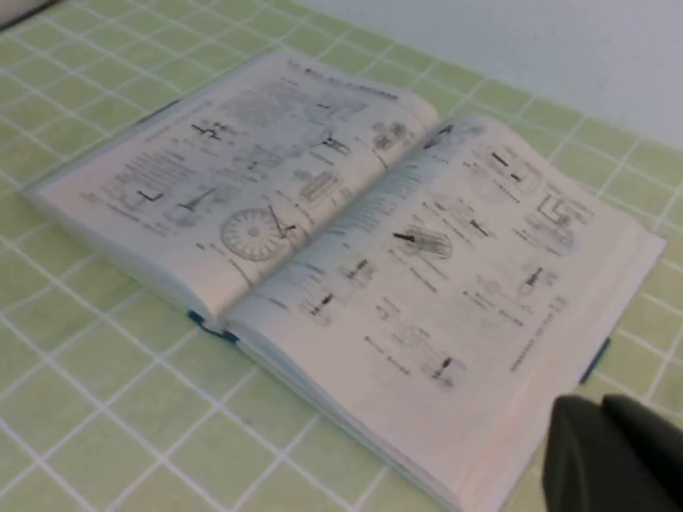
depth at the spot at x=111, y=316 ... 39.8 centimetres
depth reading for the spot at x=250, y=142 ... 48.4 centimetres
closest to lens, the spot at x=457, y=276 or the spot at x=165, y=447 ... the spot at x=165, y=447
